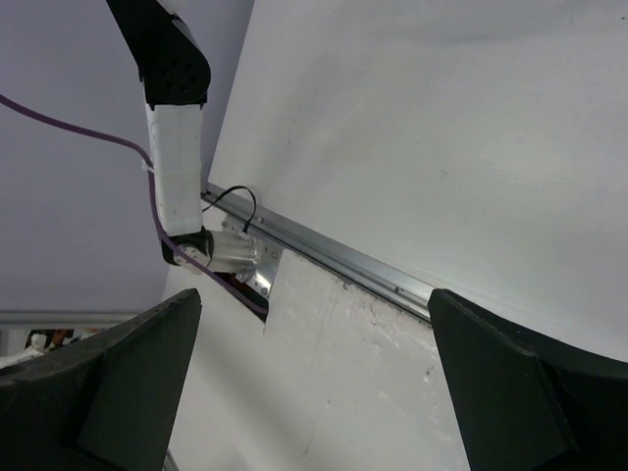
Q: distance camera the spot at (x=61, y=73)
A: 66.7 centimetres
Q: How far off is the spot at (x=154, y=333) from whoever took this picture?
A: 10.9 centimetres
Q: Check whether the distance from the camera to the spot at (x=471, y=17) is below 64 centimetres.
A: Yes
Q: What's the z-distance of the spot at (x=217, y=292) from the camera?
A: 72.6 centimetres
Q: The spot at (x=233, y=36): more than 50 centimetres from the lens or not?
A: Yes
